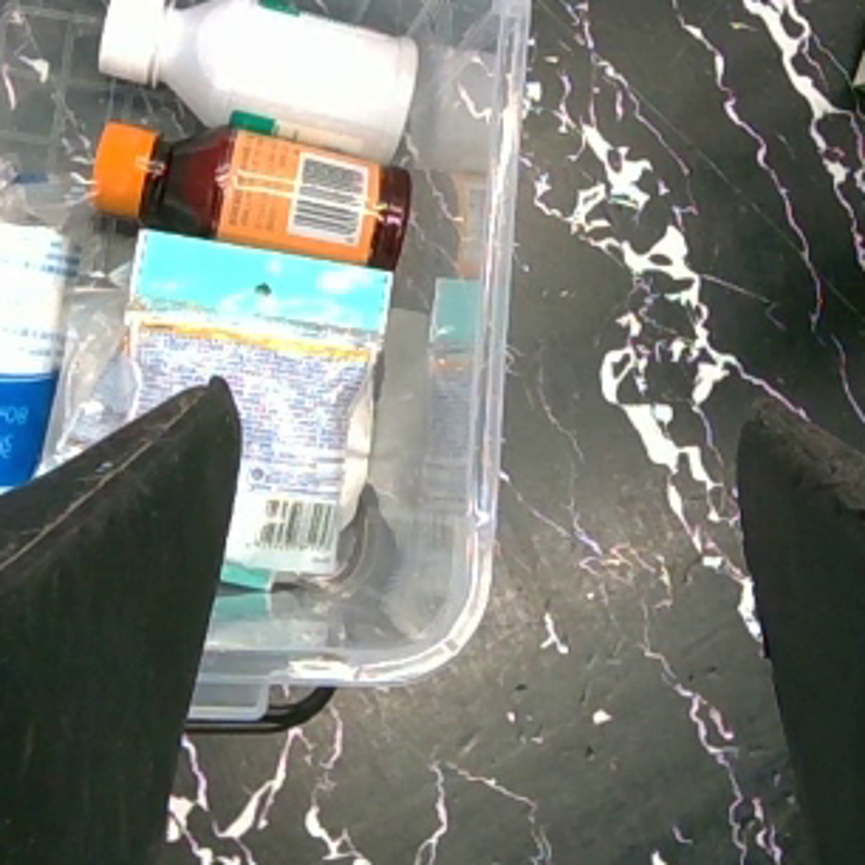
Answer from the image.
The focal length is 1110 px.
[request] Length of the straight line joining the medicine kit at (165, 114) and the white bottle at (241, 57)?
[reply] 49mm
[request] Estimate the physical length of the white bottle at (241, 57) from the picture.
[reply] 100mm
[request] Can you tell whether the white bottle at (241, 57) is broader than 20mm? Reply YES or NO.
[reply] YES
